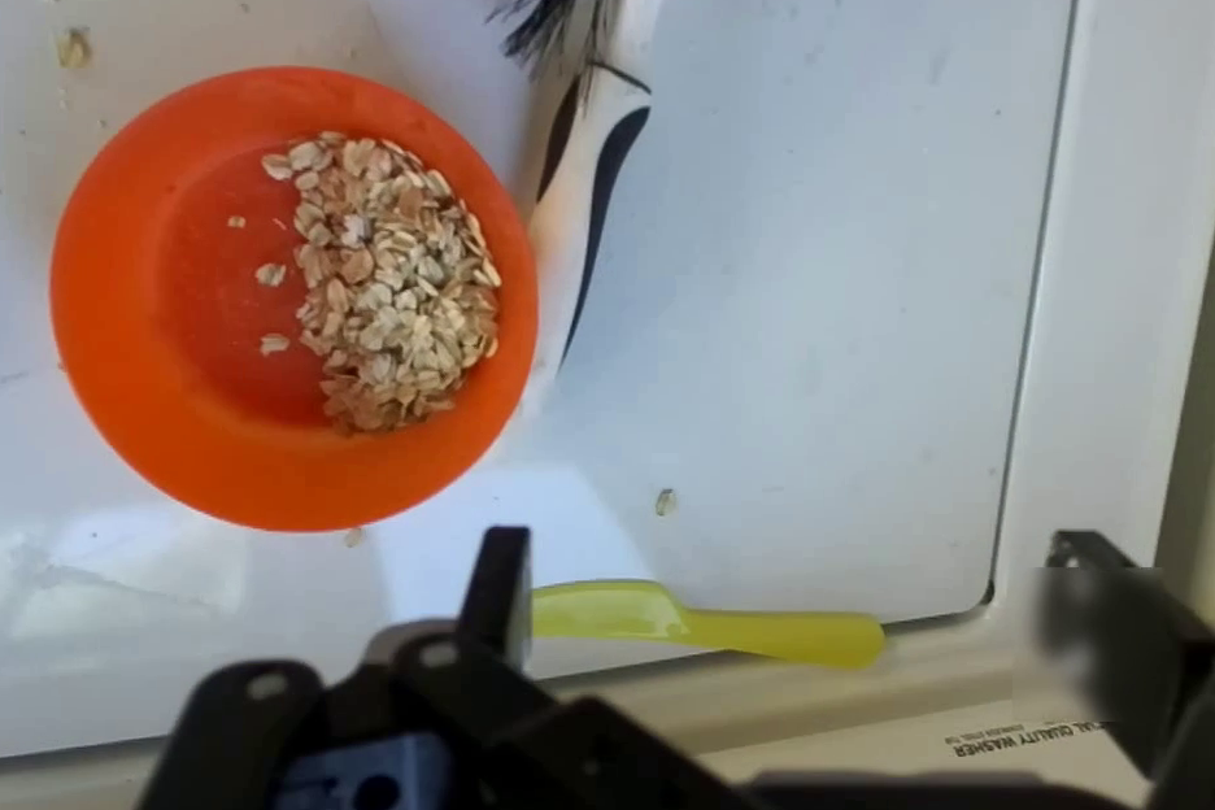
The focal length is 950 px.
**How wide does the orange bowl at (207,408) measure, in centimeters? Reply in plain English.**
The physical width of the orange bowl at (207,408) comes out to 12.0 cm.

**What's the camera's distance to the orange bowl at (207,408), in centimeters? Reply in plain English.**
In this image, the depth of the orange bowl at (207,408) is roughly 28.2 cm.

